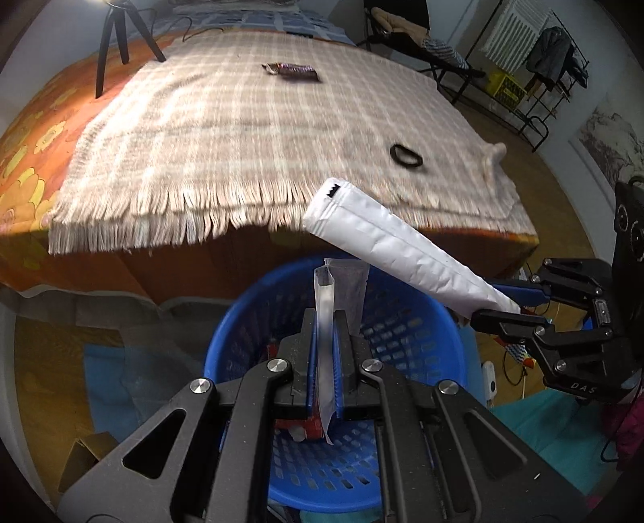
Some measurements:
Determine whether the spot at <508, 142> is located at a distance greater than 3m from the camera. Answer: No.
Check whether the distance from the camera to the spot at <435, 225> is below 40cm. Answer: Yes.
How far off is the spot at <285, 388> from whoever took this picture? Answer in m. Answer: It's 0.071m away.
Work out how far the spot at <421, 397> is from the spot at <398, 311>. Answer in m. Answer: Best guess: 0.223m.
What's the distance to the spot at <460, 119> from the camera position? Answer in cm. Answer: It's 43.2cm away.
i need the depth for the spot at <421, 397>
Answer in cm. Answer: Approximately 6.5cm.
